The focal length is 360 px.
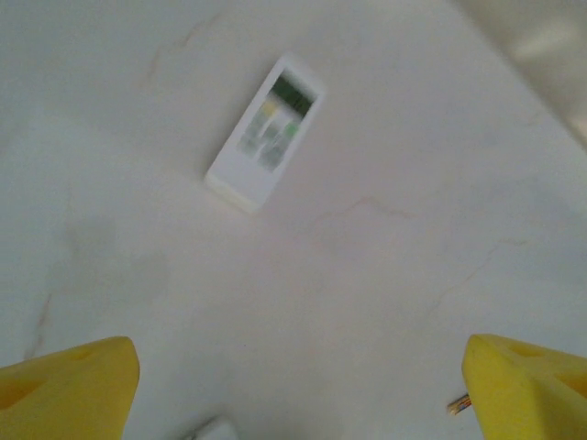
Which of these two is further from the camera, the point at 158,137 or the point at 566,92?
the point at 566,92

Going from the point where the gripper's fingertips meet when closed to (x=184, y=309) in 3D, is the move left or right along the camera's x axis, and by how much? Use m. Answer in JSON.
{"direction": "left", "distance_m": 0.084}

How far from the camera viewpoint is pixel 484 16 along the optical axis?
1.522 ft

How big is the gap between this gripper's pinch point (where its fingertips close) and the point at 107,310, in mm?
203

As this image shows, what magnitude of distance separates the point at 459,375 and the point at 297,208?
292 mm

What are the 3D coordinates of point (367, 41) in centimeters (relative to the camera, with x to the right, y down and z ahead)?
(7.6, -18.3, 36.9)

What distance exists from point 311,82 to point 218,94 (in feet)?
0.269

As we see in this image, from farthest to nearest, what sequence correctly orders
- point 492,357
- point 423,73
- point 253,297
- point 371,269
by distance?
point 423,73
point 371,269
point 253,297
point 492,357

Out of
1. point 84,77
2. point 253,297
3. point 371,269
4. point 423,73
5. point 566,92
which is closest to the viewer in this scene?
point 84,77

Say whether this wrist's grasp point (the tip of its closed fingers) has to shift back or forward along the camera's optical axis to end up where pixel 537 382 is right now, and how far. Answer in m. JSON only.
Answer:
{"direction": "back", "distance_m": 0.027}

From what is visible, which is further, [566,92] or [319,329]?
[566,92]

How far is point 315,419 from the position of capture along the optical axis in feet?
1.066

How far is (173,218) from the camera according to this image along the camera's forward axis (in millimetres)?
271

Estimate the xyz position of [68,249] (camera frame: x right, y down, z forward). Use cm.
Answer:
(-15.0, 2.0, 23.7)

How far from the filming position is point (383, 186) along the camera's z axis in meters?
0.374

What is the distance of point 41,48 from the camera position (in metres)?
0.234

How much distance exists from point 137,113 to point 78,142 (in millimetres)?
45

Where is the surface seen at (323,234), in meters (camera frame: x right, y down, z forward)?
(0.027, 0.014, 0.335)

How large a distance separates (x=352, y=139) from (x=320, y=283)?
5.66 inches

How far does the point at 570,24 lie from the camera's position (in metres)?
0.439

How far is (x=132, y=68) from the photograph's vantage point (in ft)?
0.853

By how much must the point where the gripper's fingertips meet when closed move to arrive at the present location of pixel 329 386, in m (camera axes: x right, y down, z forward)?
(0.032, 0.120, 0.240)

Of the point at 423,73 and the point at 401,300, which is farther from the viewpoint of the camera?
the point at 423,73

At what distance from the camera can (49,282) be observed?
0.231m

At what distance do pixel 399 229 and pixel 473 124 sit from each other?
186mm

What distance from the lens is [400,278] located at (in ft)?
1.251

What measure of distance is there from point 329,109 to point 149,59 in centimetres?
16.2
